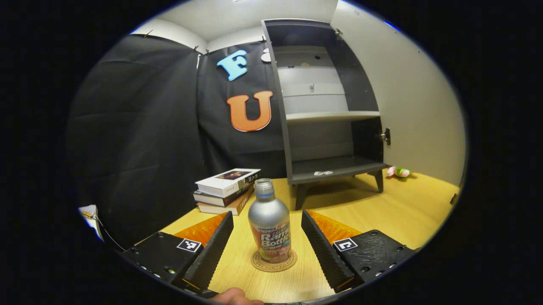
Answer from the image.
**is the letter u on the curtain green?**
no, the u is orange.

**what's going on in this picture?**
a gripper is reaching toward a grey bottle on a wooden table, with some books, a cabinet and a black curtain with letters behind it.

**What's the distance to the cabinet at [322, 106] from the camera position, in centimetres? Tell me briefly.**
The depth is 29.8 centimeters.

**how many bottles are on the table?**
there's just one bottle.

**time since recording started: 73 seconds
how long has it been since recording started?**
73 seconds

